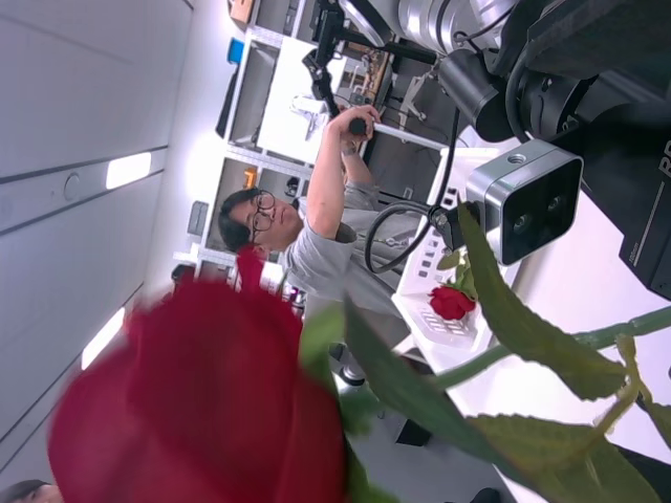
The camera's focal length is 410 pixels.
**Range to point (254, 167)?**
5.47 m.

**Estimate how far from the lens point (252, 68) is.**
4.88 m.

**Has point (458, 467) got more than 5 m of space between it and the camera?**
No.

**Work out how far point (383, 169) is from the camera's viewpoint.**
4.57 m.

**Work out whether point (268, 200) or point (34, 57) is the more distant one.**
Point (34, 57).

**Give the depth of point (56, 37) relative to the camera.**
2.89 m.

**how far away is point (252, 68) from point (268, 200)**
4.40 m.

